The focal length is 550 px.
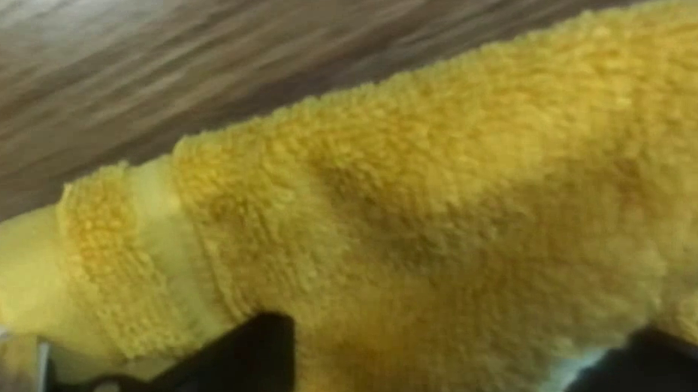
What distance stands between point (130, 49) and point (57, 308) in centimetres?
5.8

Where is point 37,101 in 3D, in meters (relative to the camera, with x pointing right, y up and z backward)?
(-0.068, 0.021, -0.117)

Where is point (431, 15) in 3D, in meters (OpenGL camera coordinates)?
(0.018, 0.039, -0.123)

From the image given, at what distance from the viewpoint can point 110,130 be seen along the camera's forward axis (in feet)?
0.396

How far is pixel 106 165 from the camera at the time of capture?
0.400 ft

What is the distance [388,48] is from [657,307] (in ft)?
0.258

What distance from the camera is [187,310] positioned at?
0.123 meters

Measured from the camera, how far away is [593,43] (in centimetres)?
11.2

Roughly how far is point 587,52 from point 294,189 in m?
0.064

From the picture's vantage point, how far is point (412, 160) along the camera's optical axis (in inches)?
4.54

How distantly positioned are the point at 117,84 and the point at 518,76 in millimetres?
85

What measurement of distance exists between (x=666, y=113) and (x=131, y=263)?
0.112m

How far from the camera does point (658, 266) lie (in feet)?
0.382

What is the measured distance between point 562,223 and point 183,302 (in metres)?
0.084

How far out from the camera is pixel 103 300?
4.57 inches

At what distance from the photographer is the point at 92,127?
120mm

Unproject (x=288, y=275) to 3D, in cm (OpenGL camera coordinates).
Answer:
(-1.4, -1.8, -12.4)

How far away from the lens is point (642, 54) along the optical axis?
111 millimetres
